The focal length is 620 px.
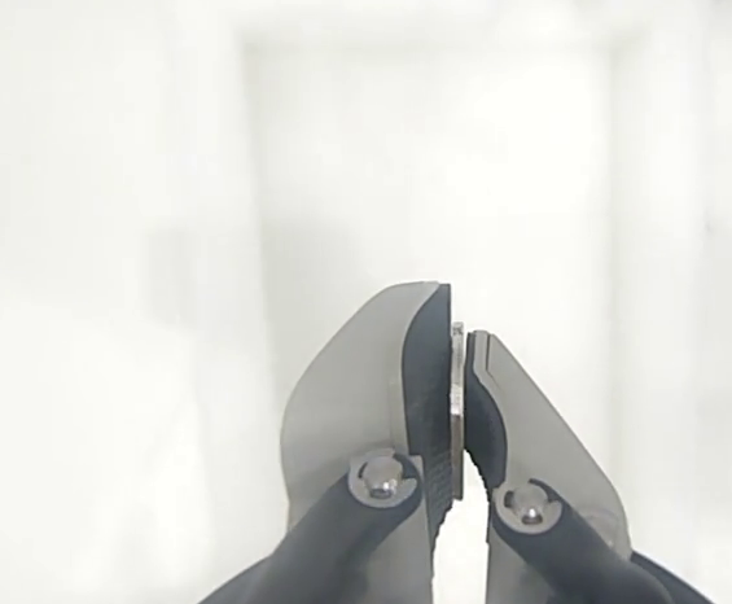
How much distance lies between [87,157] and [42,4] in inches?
2.00

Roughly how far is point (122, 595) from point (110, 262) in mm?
127

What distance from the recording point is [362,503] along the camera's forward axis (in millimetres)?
89

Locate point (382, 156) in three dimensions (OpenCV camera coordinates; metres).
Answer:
(0.006, -0.051, 0.225)

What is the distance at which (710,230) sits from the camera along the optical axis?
22.6cm

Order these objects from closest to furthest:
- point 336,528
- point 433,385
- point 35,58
1. point 336,528
2. point 433,385
3. point 35,58

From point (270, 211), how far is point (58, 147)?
0.073 m

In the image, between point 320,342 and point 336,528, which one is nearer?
point 336,528

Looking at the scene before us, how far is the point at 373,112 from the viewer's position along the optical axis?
0.224 m

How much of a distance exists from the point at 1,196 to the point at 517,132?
0.180m

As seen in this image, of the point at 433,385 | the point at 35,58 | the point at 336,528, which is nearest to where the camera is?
the point at 336,528

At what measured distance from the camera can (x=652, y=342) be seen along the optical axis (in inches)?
9.05

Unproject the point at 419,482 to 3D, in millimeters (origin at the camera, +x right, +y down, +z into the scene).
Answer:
(8, 27, 91)

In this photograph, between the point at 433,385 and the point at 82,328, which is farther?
the point at 82,328

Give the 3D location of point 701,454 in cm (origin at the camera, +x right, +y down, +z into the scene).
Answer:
(13.7, 6.2, 23.4)

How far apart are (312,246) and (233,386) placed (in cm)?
5.8

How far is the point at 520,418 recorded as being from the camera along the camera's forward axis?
0.351 feet

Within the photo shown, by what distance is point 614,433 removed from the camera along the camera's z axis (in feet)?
0.766

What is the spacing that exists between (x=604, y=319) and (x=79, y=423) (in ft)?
0.650

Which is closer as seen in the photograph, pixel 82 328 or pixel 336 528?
pixel 336 528

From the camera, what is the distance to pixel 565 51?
8.67 inches

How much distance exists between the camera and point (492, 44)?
22.1cm

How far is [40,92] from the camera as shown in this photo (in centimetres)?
22.6
